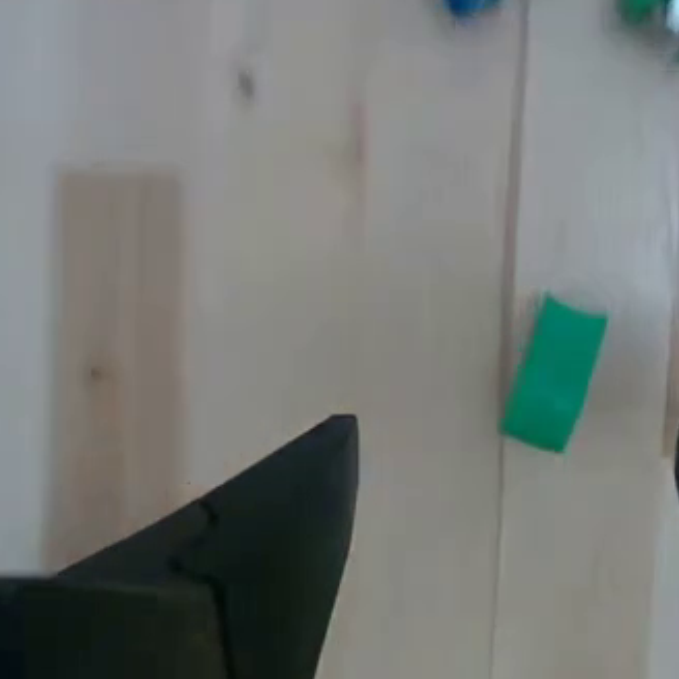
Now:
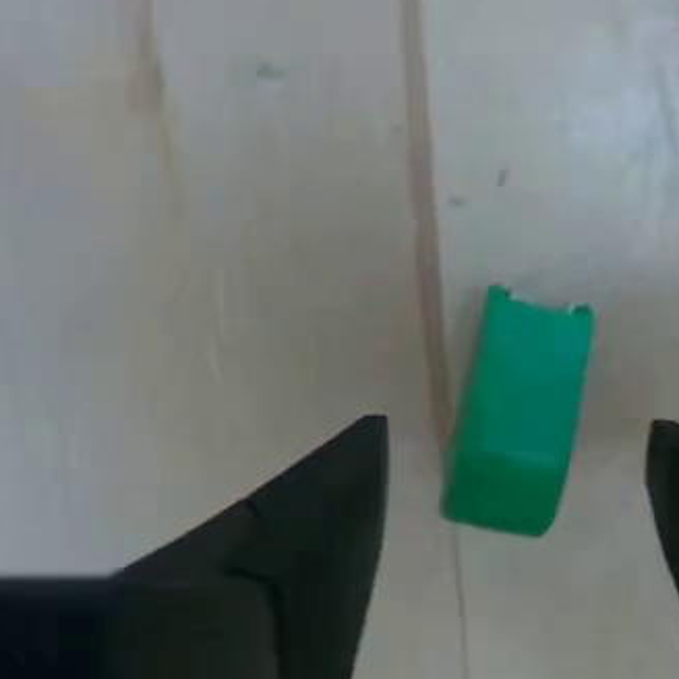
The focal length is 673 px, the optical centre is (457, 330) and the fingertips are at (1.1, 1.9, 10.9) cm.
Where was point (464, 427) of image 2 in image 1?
[520, 379]
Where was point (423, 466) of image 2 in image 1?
[487, 404]
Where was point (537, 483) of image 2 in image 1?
[559, 419]
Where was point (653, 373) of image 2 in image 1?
[644, 362]
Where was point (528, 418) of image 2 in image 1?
[559, 377]
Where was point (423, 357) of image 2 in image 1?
[497, 335]
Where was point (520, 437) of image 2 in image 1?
[553, 388]
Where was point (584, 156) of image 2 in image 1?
[613, 226]
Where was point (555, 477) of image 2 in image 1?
[571, 417]
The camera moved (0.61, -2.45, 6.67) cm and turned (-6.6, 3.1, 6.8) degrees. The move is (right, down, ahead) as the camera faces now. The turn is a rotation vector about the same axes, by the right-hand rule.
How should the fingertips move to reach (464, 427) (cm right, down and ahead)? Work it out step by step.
Same point in image 1: (520, 379)
Lens distortion: small
Corrected for the turn = (520, 379) rotated by (6.6, -3.1, -6.8) degrees = (484, 296)
Shift in y = 296 - 427 = -131 px
Pixels from centre = 296 - 330 = -34 px
Depth = (focal length × move down - pixels from centre × move ahead) / shift = (673 × (-2.45) - (-34) × 6.67) / (-131) = (-1648.85 - (-226.78)) / (-131) = -1422.07 / (-131) = 10.9 cm
Right of the camera = (x - centre x) × depth / focal length = (464 - 457) × 10.9 / 673 = 0.1 cm
Down from the camera = (y - centre y) × depth / focal length = (427 - 330) × 10.9 / 673 = 1.6 cm
Offset = (right, down, depth) - fingertips = (0.1, 1.6, 10.9) - (1.1, 1.9, 10.9) = (-1.0, -0.3, 0.0) cm
Between the fingers? yes
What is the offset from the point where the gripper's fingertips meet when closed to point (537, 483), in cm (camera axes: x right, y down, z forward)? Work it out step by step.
Same point in image 1: (559, 419)
Lens distortion: small
Corrected for the turn = (559, 419) rotated by (6.6, -3.1, -6.8) degrees = (527, 330)
Shift in y = 330 - 483 = -153 px
Pixels from centre = 330 - 330 = 0 px
Depth = (focal length × move down - pixels from centre × move ahead) / shift = (673 × (-2.45) - 0 × 6.67) / (-153) = (-1648.85 - 0) / (-153) = -1648.85 / (-153) = 10.8 cm
Right of the camera = (x - centre x) × depth / focal length = (537 - 457) × 10.8 / 673 = 1.3 cm
Down from the camera = (y - centre y) × depth / focal length = (483 - 330) × 10.8 / 673 = 2.5 cm
Offset = (right, down, depth) - fingertips = (1.3, 2.5, 10.8) - (1.1, 1.9, 10.9) = (0.2, 0.6, -0.1) cm
Between the fingers? yes
